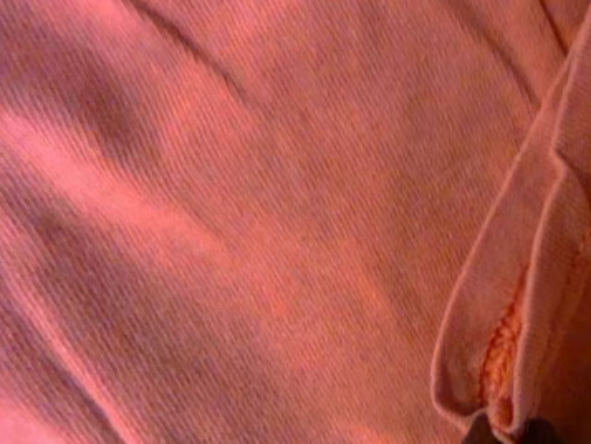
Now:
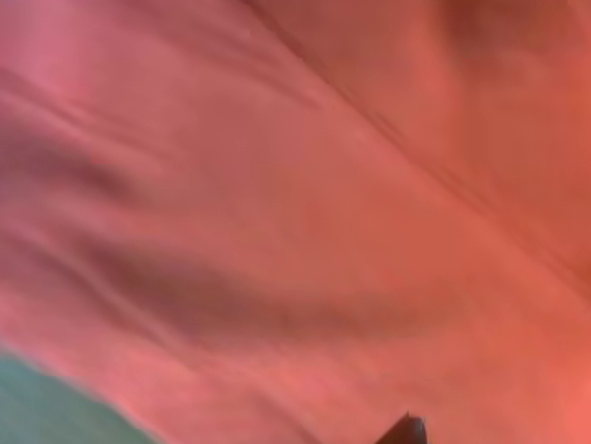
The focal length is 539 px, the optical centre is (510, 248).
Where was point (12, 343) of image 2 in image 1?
out of view
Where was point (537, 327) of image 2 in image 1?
out of view
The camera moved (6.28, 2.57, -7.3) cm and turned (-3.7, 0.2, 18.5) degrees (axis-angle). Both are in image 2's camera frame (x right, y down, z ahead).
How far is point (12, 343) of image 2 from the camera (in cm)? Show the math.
Match in image 1: out of view, so can't triangulate
Estimated depth ≈ 17.2 cm
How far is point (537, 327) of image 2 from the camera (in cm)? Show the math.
Match in image 1: out of view, so can't triangulate
Estimated depth ≈ 18.4 cm
